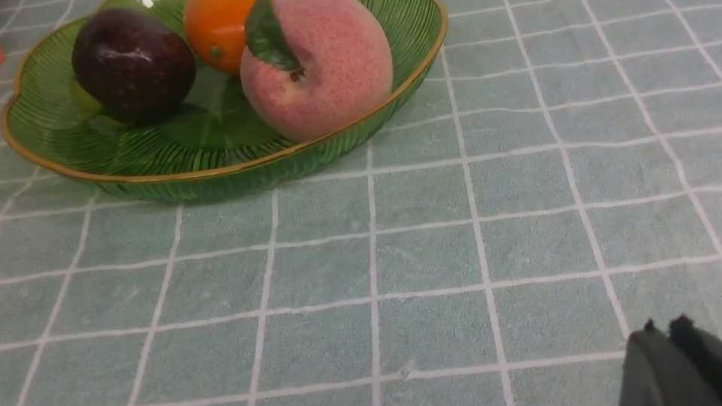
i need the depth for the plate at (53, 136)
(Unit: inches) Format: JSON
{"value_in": 15.3}

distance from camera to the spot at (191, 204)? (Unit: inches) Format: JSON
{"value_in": 13.8}

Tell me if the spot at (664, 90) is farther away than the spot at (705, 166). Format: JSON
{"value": true}

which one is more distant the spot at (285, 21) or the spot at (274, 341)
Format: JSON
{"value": "spot at (285, 21)"}

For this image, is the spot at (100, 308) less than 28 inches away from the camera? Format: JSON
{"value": true}

